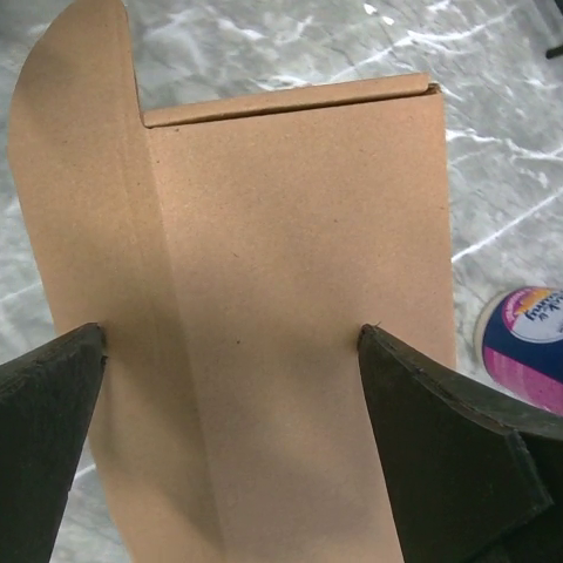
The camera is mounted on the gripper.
Q: Determine the axial distance between the fingertips and the paper box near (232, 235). (Unit: millimetres) Reply in plain English.
A: About 16 mm.
